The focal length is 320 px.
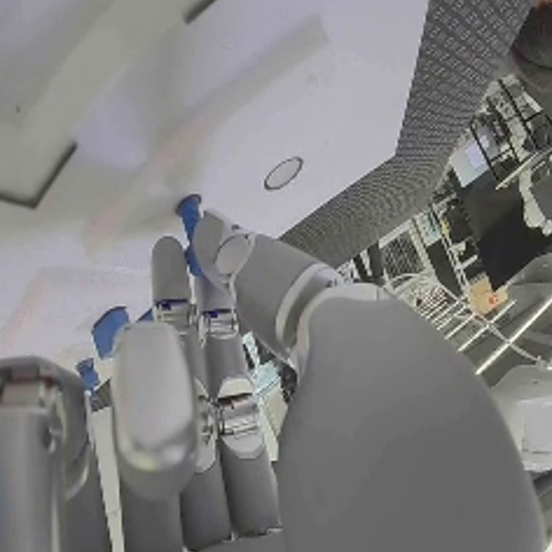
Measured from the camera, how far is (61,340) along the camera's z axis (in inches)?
6.45

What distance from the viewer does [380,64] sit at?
130 mm

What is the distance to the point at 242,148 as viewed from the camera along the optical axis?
0.126 m

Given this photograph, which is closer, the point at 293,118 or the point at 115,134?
the point at 115,134

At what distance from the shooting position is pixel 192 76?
84 millimetres

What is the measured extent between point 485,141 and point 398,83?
105.55 inches

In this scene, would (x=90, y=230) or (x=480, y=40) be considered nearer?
(x=90, y=230)

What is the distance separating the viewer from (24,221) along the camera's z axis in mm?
85

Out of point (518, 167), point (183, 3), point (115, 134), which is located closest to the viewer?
point (183, 3)

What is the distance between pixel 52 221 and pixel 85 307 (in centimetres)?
7.0

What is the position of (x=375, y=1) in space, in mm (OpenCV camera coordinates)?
(33, -78, 95)

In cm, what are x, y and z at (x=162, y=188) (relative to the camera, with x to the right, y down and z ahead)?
(-4.3, -2.8, 11.8)

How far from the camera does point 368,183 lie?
0.923ft

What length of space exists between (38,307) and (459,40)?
0.242 m

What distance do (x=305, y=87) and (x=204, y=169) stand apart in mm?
47

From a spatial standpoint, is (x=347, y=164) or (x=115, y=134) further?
(x=347, y=164)

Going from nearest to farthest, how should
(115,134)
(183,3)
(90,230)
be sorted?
1. (183,3)
2. (115,134)
3. (90,230)

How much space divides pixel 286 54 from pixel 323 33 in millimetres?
14

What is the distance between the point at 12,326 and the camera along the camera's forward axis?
4.76 inches

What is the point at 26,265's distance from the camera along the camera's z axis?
100 mm

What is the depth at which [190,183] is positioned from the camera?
12.5 centimetres

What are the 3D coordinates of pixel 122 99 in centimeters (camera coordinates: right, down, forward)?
(-4.0, -3.9, 7.6)

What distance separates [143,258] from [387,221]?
41.2 cm
